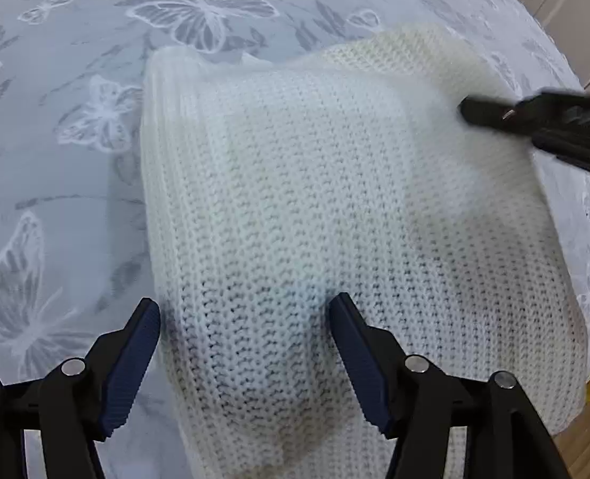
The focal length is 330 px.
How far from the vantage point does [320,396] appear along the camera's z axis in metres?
0.116

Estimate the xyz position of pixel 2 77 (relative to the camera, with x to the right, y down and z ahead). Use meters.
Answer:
(-0.249, -0.140, 0.173)

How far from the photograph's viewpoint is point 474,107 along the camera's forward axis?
158 mm

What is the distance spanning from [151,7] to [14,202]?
0.708 feet

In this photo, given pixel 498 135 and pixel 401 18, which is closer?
pixel 498 135

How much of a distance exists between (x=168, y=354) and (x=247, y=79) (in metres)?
0.131

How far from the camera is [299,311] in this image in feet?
0.391

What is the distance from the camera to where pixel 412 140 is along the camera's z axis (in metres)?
0.153

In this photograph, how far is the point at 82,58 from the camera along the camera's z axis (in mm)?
194

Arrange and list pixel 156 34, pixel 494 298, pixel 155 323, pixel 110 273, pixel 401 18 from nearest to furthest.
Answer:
pixel 155 323, pixel 494 298, pixel 110 273, pixel 156 34, pixel 401 18

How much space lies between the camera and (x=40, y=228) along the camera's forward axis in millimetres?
154

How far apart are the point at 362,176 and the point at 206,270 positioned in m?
0.077

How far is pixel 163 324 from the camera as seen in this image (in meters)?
0.113

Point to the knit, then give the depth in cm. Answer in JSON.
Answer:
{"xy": [323, 232], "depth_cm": 12.9}

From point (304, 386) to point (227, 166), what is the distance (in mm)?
92

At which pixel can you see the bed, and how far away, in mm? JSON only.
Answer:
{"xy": [29, 135], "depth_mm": 167}

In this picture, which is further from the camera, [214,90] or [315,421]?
[214,90]

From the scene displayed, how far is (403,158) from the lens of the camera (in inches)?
5.81

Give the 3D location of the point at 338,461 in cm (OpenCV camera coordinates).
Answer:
(2.2, 9.2, 11.3)
